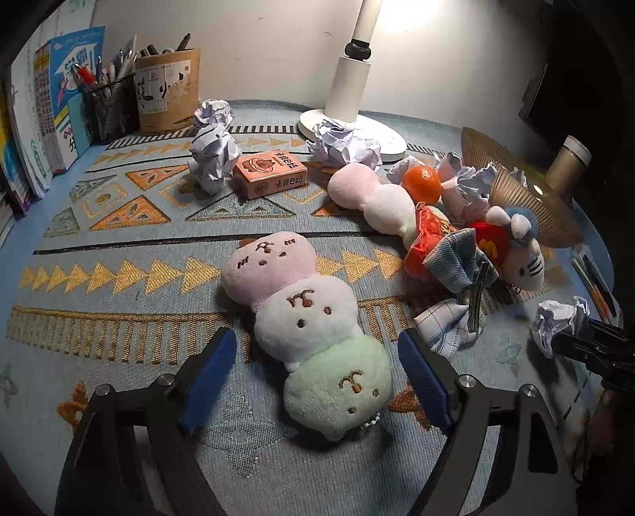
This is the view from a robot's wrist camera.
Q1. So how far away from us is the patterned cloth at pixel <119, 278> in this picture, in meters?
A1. 0.125 meters

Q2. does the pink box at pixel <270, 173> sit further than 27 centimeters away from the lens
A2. no

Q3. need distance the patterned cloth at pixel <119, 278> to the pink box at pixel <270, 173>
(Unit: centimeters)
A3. 14.0 centimeters

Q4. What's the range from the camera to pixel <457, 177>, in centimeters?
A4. 17.9 centimeters

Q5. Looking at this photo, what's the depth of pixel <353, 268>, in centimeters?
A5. 16.6 centimeters

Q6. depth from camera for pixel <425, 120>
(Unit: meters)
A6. 0.392 meters

